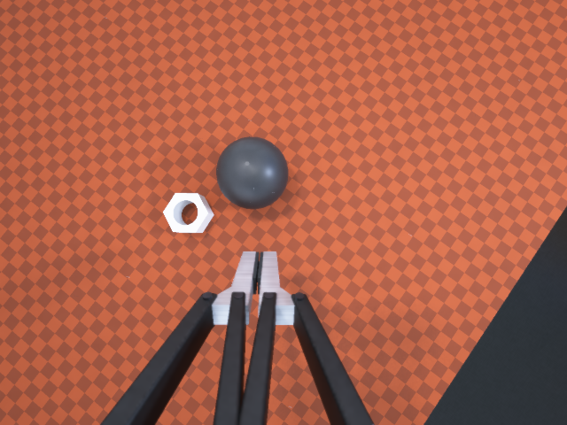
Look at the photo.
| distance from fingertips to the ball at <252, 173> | 7cm |
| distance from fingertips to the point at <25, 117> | 32cm |
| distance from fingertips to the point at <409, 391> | 22cm |
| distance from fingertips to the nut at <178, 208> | 13cm |
